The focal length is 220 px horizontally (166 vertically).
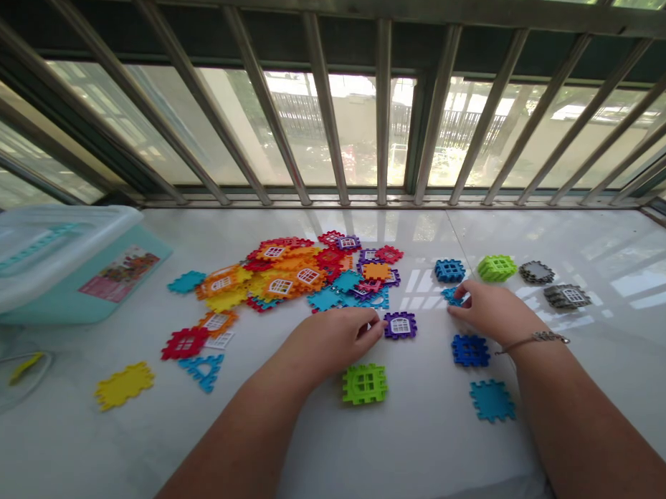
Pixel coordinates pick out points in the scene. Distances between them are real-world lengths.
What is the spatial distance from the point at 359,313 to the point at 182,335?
0.288m

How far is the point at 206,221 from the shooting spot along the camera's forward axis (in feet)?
2.259

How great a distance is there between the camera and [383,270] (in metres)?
0.417

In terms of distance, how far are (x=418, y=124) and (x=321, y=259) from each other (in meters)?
0.433

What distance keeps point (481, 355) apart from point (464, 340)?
3.3cm

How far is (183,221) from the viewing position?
69.3cm

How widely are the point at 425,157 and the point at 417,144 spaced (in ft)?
0.211

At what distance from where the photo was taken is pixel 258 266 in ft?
1.527

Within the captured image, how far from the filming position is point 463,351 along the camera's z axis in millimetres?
287

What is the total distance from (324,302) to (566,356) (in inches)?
13.43

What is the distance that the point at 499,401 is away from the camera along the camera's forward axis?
0.241 meters

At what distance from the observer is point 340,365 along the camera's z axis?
0.855ft

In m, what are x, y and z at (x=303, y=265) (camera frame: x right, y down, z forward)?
(-0.049, 0.038, 0.439)

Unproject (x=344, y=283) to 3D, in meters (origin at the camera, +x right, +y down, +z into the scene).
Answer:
(0.023, 0.084, 0.418)

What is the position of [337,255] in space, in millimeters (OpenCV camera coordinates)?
(13, 16, 483)

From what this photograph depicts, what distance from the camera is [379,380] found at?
0.284 metres

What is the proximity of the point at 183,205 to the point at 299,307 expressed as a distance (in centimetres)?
51.1

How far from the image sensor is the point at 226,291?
437 mm
